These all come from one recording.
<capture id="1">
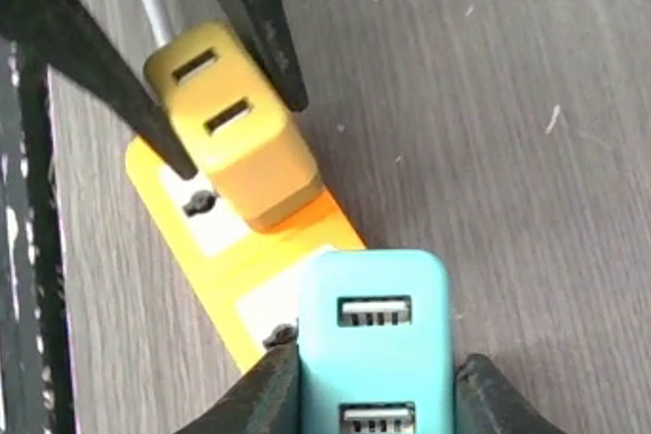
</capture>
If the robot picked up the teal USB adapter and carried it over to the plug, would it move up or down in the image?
Up.

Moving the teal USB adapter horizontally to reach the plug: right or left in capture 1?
Left.

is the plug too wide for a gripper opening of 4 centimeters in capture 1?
No.

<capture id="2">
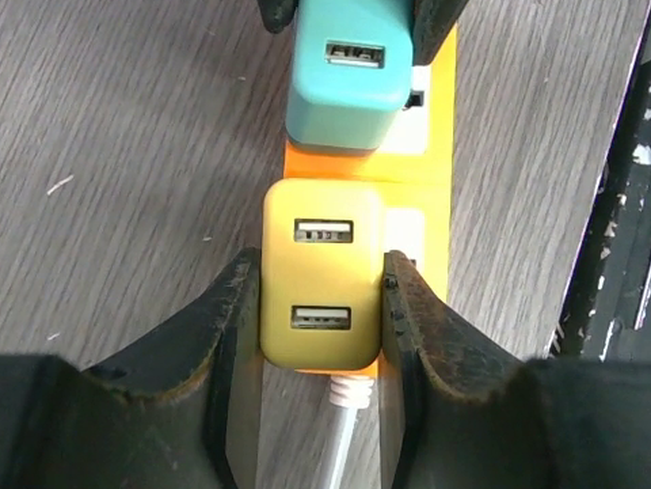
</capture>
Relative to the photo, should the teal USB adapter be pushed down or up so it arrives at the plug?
Down.

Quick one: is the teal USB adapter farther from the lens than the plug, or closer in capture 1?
Closer.

